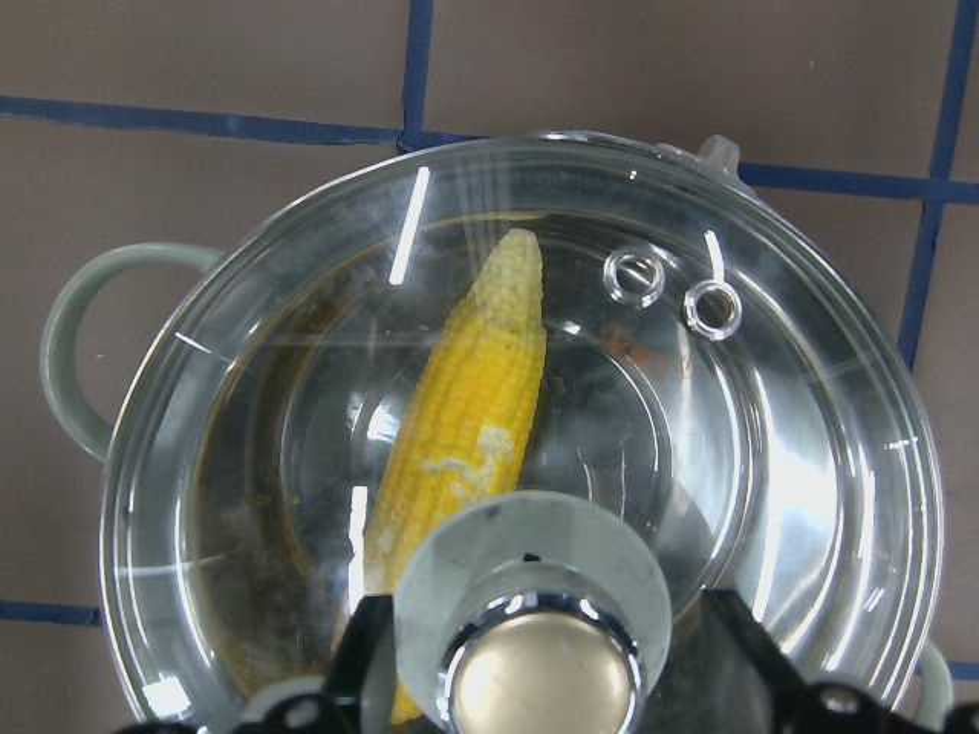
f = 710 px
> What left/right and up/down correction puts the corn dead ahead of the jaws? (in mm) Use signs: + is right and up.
[-23, 23]
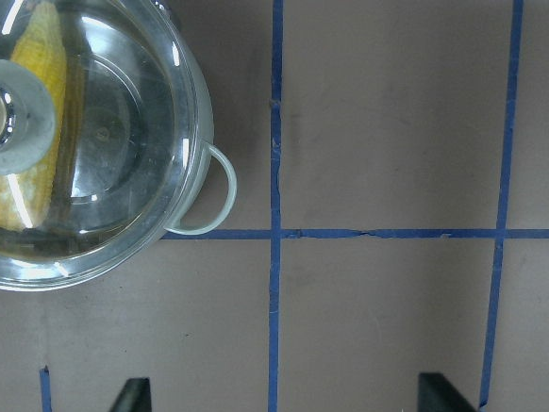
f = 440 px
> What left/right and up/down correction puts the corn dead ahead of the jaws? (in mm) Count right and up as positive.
[-186, 58]
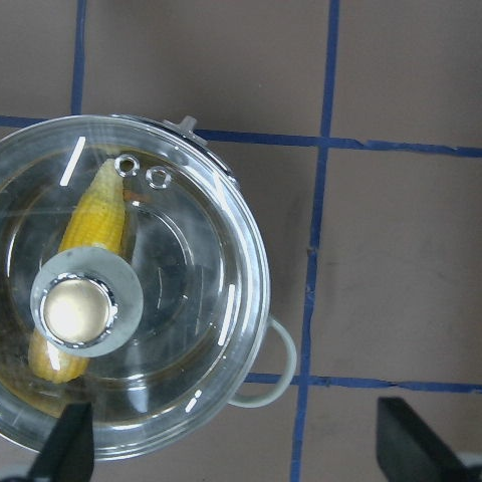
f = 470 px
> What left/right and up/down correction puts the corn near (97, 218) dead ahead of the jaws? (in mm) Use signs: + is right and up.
[-89, 52]
